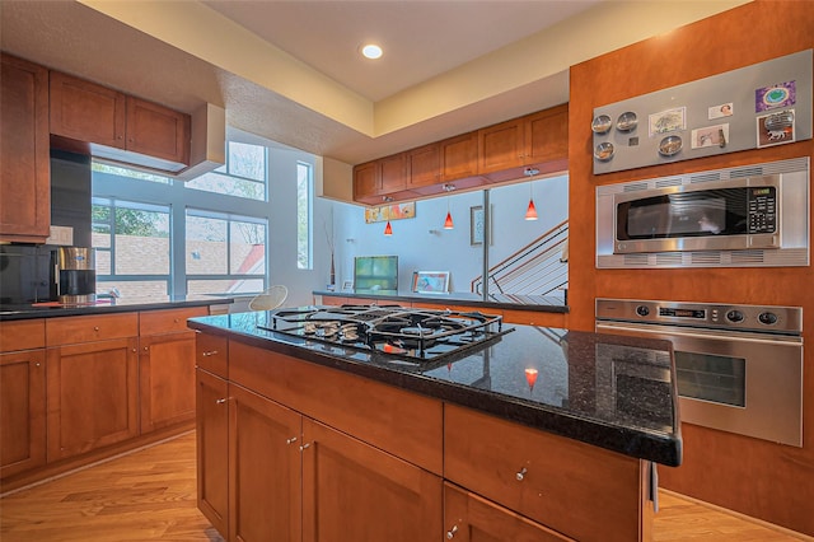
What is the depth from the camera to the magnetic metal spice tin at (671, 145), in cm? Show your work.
Opposite edges: (658, 146), (682, 146)
Actual size across the line of sight ≈ 11.9 cm
Size in the image = 682 − 658 = 24 px
Focal length ≈ 350 px
Distance = focal length × actual size / size in the image = 350 × 11.9 / 24 = 173.5 cm
